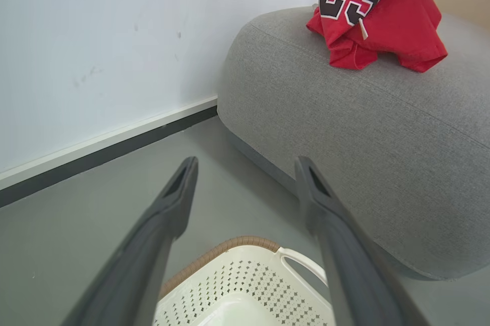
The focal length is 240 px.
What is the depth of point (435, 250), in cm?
34.1
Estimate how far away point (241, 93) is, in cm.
46.0
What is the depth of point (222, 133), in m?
0.666
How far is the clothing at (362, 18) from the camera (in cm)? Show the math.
Actual size ≈ 17.5 cm
Edges: (310, 18), (441, 18)
Size in the image = 441 − 310 = 131 px
Depth = focal length × actual size ÷ size in the image = 240 × 17.5 ÷ 131 = 32.1 cm
